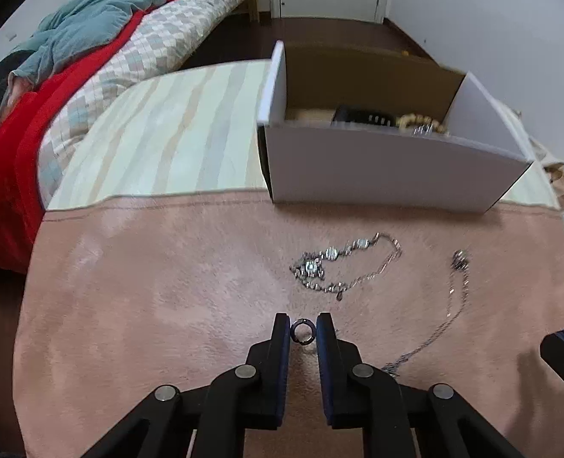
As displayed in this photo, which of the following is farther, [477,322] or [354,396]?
[477,322]

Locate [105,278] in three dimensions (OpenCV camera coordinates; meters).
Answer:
(-0.132, 0.034, 0.161)

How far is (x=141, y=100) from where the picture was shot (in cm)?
27.6

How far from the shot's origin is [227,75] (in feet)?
0.926

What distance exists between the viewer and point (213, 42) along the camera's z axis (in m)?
1.402

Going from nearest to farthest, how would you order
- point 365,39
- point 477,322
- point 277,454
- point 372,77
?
point 277,454 → point 477,322 → point 372,77 → point 365,39

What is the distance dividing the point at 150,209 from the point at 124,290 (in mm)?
66

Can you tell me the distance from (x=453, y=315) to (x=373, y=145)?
118mm

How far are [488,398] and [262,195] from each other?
217 mm

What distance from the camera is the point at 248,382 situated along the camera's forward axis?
0.067 metres

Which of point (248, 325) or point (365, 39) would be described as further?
point (365, 39)

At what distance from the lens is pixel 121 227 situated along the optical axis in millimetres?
182

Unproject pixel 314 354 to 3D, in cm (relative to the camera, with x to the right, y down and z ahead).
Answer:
(1.8, 7.0, 13.3)

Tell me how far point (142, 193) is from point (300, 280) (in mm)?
148

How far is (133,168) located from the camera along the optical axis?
8.34 inches

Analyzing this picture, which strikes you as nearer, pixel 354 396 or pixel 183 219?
pixel 354 396

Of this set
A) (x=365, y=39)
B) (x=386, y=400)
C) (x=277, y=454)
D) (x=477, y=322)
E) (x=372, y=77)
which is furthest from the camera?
(x=365, y=39)

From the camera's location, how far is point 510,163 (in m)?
0.118

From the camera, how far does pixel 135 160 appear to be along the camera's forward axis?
21.7 cm

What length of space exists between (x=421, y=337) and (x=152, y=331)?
0.168 meters

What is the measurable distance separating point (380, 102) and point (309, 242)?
16.1cm

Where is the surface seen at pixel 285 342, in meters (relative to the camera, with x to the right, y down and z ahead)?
(0.001, 0.044, 0.095)

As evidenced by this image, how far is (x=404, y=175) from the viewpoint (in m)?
0.148
